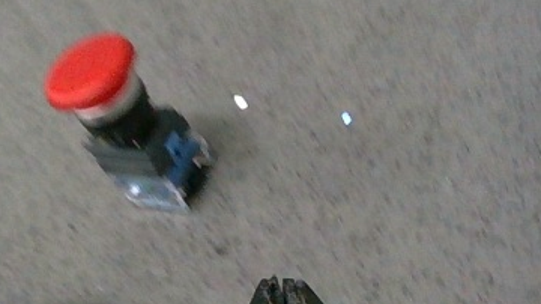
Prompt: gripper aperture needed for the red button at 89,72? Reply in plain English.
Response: The span of the red button at 89,72 from edge to edge is 0.037 m.

